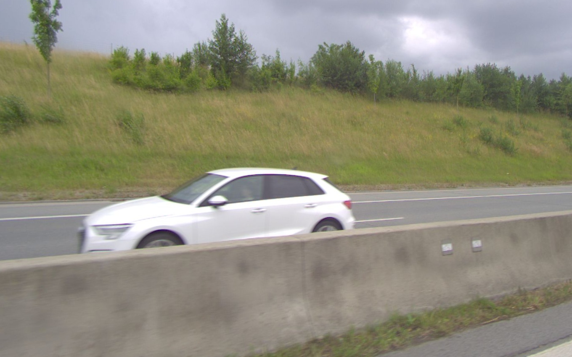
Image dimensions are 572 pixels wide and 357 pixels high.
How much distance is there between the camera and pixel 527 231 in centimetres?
490

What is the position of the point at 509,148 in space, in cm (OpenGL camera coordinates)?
(1870, 241, -3366)

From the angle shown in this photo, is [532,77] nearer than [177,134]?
No

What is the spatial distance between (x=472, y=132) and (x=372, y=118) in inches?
379

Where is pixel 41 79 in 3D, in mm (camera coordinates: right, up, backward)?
(-14325, 5649, -24776)

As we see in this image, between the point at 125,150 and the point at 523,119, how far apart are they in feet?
139

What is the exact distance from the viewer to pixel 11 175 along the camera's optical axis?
15.7 metres

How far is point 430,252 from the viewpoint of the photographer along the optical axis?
411 cm

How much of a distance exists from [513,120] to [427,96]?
33.2 feet

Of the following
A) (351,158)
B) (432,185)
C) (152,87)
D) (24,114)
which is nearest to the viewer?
(432,185)

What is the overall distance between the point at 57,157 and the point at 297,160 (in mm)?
11297

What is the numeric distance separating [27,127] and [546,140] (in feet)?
141

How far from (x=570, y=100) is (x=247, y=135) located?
171 feet

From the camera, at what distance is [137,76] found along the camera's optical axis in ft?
90.9

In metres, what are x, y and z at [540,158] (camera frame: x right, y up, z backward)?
(21.59, 1.61, -34.02)

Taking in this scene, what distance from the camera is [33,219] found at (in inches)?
397

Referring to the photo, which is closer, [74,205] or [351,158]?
[74,205]

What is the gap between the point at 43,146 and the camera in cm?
1796

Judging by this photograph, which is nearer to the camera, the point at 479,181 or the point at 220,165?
the point at 220,165

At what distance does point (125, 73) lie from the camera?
1099 inches

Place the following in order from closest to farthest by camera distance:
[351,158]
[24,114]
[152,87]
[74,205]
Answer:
[74,205] < [24,114] < [351,158] < [152,87]

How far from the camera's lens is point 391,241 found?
3902 mm

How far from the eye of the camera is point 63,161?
56.2 feet
